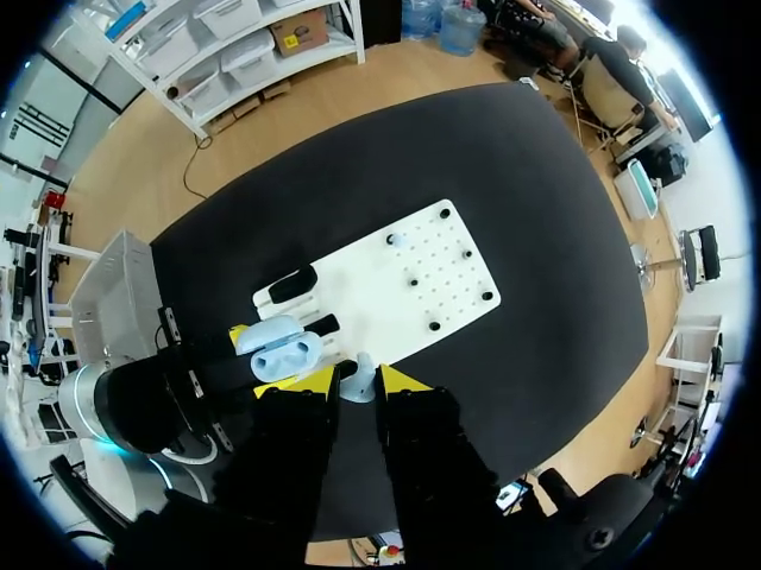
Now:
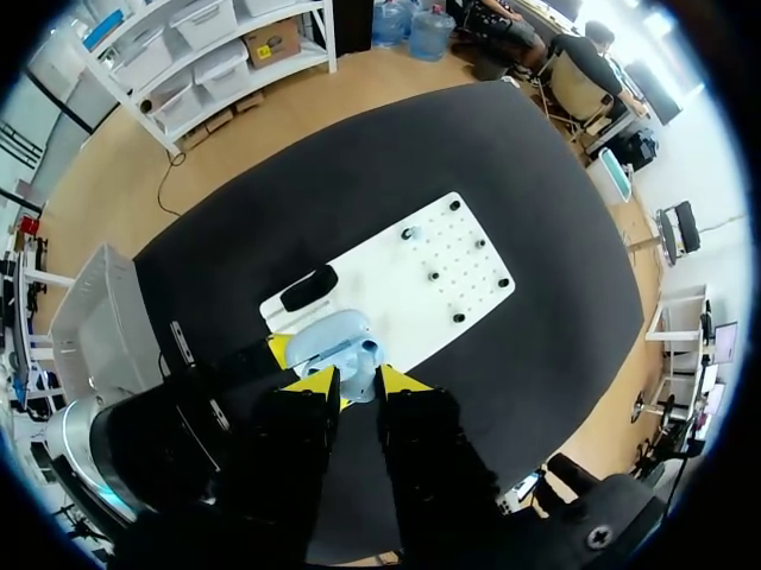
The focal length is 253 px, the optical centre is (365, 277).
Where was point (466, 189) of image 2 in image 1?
[461, 197]
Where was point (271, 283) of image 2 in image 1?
[265, 275]
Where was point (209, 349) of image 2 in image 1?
[205, 329]
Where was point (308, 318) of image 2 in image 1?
[291, 311]
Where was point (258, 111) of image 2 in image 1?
[285, 98]
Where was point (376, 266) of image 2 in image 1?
[358, 268]
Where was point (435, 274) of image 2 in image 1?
[415, 281]
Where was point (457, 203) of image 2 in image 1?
[447, 211]
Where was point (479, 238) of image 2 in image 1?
[467, 248]
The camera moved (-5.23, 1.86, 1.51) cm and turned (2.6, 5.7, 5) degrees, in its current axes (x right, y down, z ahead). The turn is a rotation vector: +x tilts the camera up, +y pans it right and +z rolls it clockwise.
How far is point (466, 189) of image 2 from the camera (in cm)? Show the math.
Match in image 1: (461, 197)
Lens distortion: too large to triangulate
Depth by eye ≈ 32.5 cm
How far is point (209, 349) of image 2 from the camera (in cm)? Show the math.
Match in image 1: (205, 329)
Lens distortion: too large to triangulate
Depth by eye ≈ 28.0 cm
